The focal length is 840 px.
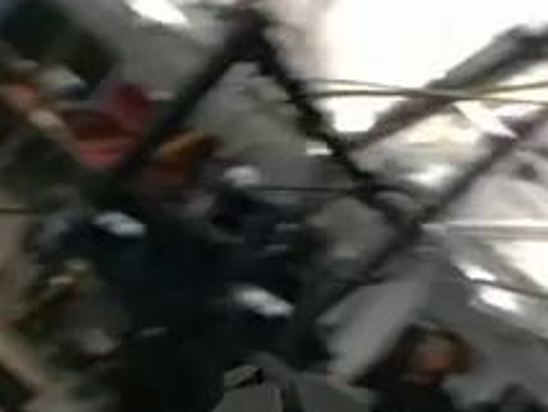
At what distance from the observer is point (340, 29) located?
3.94 m

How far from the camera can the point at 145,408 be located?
68.8 centimetres

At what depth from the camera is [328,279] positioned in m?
0.60

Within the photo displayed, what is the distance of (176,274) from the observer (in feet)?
2.10

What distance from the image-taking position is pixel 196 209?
0.60m

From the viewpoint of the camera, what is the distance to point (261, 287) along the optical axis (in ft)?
1.98
